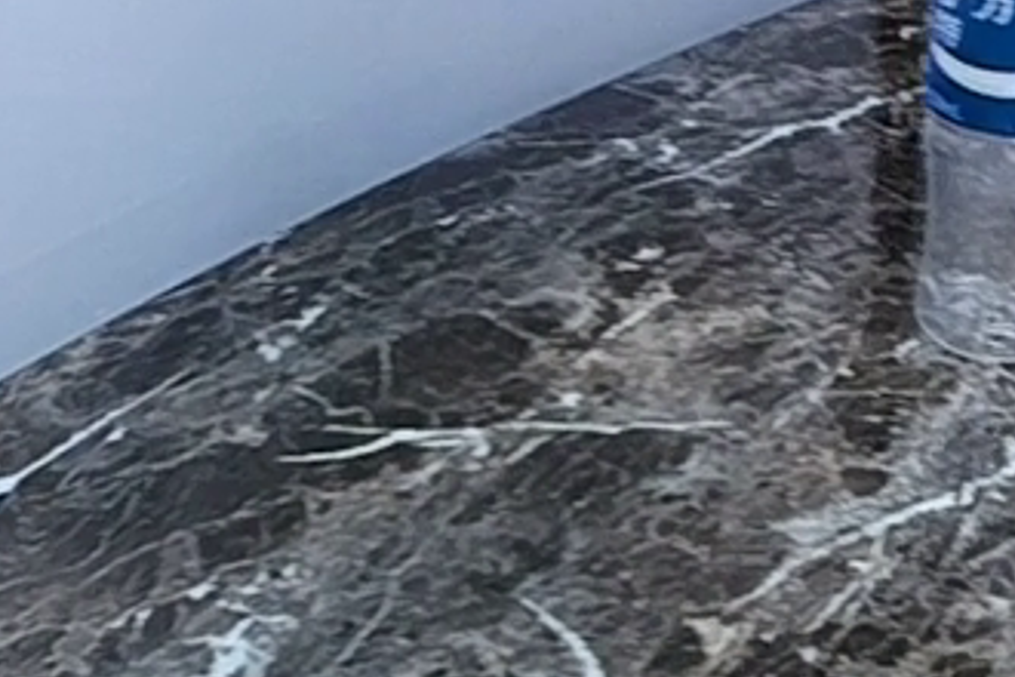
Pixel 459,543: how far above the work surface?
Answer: Roughly 0.0 inches
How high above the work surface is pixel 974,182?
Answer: Roughly 3.0 inches
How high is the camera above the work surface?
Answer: Roughly 10.0 inches
